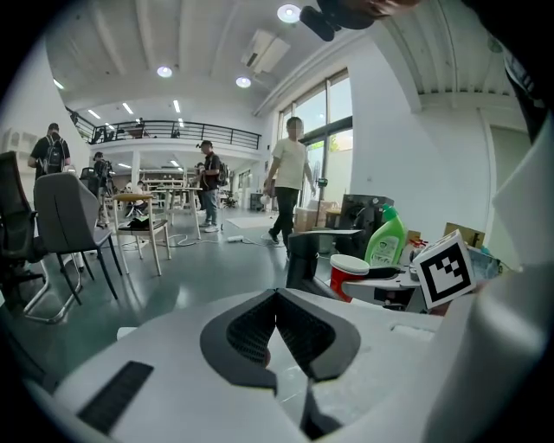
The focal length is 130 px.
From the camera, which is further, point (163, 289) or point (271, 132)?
point (271, 132)

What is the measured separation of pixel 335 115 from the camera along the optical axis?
255.5 centimetres

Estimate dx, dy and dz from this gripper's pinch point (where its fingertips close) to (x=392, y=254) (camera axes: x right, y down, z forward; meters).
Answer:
(0.283, 0.026, 0.149)

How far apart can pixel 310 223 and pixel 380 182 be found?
1517 millimetres

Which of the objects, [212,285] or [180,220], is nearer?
[212,285]

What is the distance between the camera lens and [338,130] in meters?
2.521

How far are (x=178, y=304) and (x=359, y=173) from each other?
9.797 feet

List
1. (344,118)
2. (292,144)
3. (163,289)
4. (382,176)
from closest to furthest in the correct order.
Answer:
(163,289)
(292,144)
(382,176)
(344,118)

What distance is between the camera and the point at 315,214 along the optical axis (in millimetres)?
2638

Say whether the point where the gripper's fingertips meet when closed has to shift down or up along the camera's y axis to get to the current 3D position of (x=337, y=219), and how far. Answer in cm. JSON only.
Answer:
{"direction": "up", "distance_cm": 12.1}

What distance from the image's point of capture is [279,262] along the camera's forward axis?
141.3 centimetres

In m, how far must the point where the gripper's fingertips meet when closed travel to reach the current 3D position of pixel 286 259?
1.458

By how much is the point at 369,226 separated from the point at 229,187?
645.3 cm

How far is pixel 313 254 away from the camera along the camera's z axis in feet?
0.577

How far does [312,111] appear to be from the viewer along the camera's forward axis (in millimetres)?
3183

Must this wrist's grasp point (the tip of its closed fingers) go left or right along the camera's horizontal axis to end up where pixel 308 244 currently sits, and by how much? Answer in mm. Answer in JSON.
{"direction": "right", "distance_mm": 36}

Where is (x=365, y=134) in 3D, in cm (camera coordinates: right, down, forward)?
(163.0, -162.2, 183.9)

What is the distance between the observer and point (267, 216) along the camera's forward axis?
404.9cm

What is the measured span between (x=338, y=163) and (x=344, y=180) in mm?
459

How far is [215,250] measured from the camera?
1.504 m

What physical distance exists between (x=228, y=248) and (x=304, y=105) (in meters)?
4.887

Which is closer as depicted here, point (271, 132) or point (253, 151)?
point (271, 132)

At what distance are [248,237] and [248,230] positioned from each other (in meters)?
0.395

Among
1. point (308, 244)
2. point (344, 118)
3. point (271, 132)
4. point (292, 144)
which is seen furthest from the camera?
point (271, 132)

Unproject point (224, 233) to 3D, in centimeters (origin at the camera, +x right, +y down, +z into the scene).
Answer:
(-89.4, 17.5, 216.4)

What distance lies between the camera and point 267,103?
4155mm

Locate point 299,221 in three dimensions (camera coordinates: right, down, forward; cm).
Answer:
(49.6, -4.4, 282.8)
